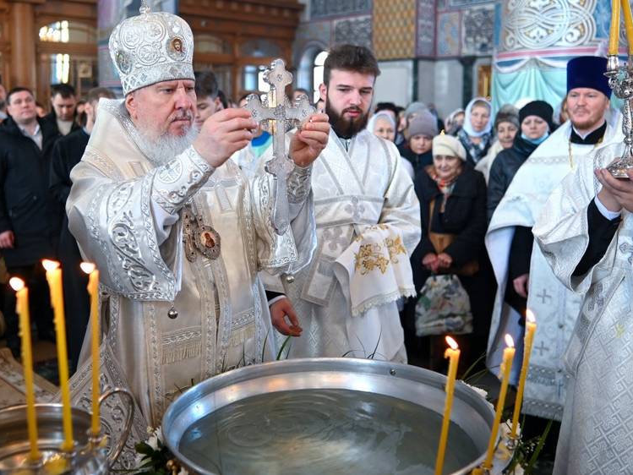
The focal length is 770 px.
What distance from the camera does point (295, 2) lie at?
15921mm

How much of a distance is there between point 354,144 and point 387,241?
1.49 ft

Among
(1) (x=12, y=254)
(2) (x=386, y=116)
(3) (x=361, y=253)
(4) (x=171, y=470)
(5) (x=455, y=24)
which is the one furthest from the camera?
(5) (x=455, y=24)

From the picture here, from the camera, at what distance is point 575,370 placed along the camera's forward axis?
2289 millimetres

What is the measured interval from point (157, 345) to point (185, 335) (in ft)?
0.25

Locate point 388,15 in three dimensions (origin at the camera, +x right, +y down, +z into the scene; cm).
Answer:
(133, -411, 1424)

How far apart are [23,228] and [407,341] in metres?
2.72

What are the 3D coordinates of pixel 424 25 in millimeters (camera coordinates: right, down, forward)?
(1964, -3843, 13937)

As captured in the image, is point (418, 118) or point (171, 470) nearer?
point (171, 470)

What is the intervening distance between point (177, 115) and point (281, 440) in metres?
1.02

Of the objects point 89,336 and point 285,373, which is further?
point 89,336

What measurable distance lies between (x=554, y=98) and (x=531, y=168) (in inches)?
85.6

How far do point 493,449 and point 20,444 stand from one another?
71 cm

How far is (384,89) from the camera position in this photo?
47.2 feet

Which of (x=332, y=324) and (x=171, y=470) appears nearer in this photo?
(x=171, y=470)

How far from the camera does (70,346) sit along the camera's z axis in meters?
4.68

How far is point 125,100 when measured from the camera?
2.11 meters

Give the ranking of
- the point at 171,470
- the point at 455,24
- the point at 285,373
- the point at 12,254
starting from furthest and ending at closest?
the point at 455,24, the point at 12,254, the point at 285,373, the point at 171,470

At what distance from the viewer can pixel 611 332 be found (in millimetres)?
2169

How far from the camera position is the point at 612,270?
7.21 ft

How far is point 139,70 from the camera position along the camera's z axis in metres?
2.03

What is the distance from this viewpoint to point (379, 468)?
1249 mm

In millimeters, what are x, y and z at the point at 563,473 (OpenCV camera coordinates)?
(756, 723, 2346)
